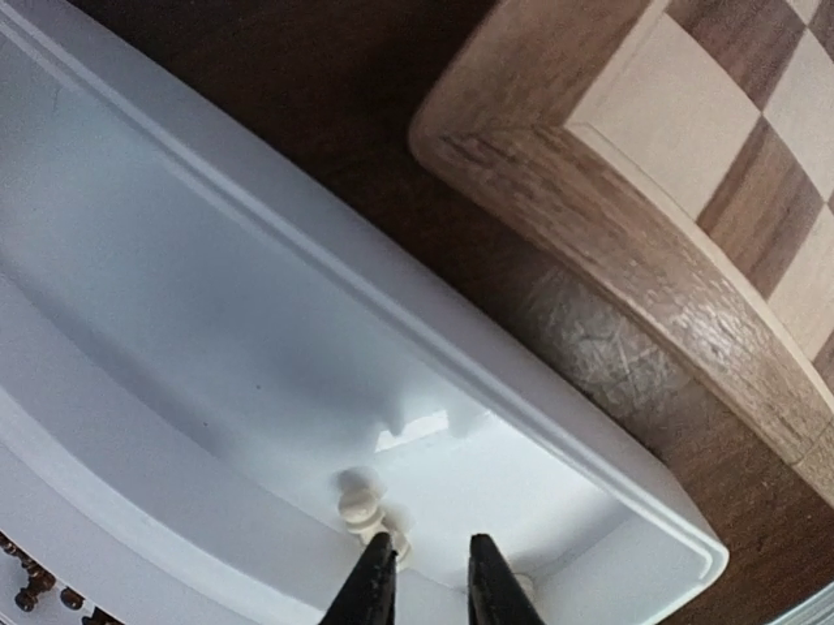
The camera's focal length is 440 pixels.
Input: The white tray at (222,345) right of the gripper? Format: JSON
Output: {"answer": false}
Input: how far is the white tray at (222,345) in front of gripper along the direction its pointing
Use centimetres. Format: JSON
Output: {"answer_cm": 3.1}
